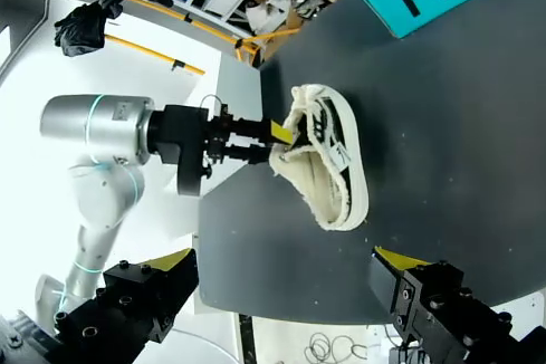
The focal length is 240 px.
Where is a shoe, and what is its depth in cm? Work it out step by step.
Position in the image: (324, 112)
Opposite edges: (271, 166), (359, 152)
Apparent span = sqrt((359 - 271)**2 + (166 - 152)**2) = 89 px
Real span ~ 13.1 cm
Distance from the camera = focal length * real span / apparent span = 240 * 13.1 / 89 = 35.3 cm
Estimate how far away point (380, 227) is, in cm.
29.8
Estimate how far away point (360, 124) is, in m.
0.363
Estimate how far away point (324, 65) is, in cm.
46.3
